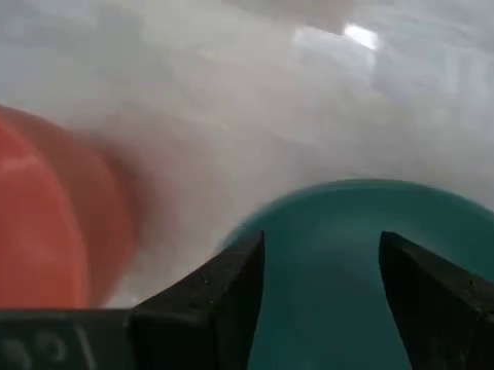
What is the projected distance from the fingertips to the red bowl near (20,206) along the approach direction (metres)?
Approx. 0.108 m.
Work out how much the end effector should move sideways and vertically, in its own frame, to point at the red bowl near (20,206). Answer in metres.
Left 0.193 m / down 0.034 m.
